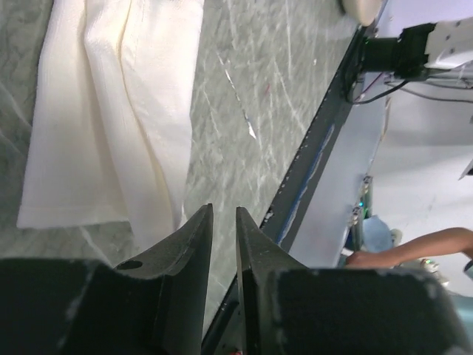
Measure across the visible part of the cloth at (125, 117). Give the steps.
Actual span ~ 8.2 cm
Edge pixels: (35, 105), (191, 126)
Span in pixels = sqrt((191 - 35)**2 + (126 - 105)**2) = 157 px
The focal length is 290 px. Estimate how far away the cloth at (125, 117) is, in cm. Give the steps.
Depth = focal length * actual span / span in pixels = 290 * 8.2 / 157 = 15.1 cm
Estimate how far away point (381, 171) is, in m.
1.404
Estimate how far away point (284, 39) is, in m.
0.323
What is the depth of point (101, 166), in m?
0.162
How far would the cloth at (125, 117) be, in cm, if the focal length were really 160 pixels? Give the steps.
Depth = focal length * actual span / span in pixels = 160 * 8.2 / 157 = 8.4 cm
